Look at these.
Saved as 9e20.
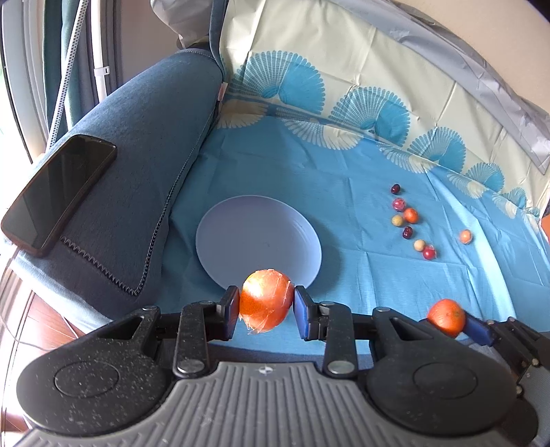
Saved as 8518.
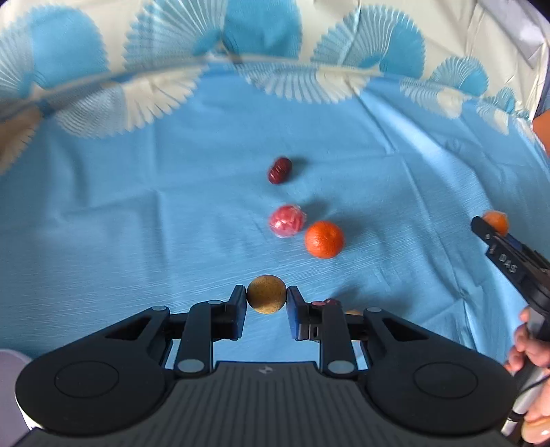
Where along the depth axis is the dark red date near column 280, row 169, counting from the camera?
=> roughly 10.5 inches
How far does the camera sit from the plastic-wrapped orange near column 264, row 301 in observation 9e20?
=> roughly 5.3 inches
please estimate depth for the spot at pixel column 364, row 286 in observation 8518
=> roughly 9.5 inches
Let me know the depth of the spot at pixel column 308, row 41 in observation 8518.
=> roughly 13.1 inches
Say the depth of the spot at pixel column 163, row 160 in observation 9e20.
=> roughly 14.2 inches
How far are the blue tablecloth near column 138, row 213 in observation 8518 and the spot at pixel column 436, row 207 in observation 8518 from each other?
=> roughly 14.6 inches
